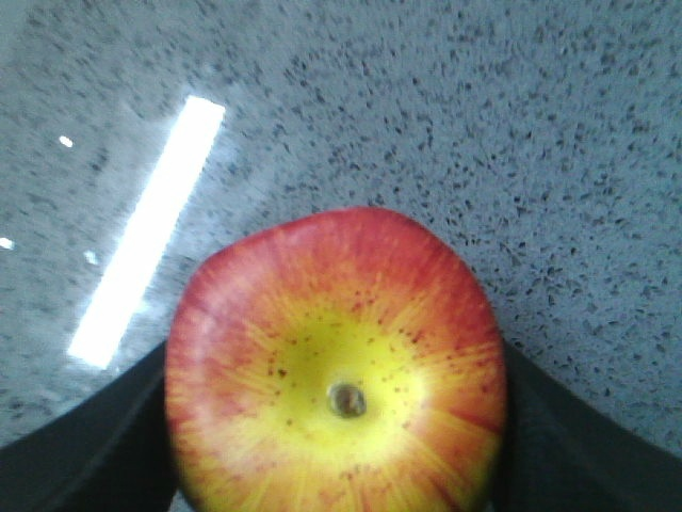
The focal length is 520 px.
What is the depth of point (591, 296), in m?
0.167
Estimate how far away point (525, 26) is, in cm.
18.4
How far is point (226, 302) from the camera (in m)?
0.096
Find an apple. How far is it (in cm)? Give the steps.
Location: (337, 381)
Edges: (166, 359), (502, 359)
Apparent size = 502 - 166 = 336 px
Real size ≈ 6.2 cm
Distance = focal length · real size / apparent size = 520 · 6.2 / 336 = 9.6 cm
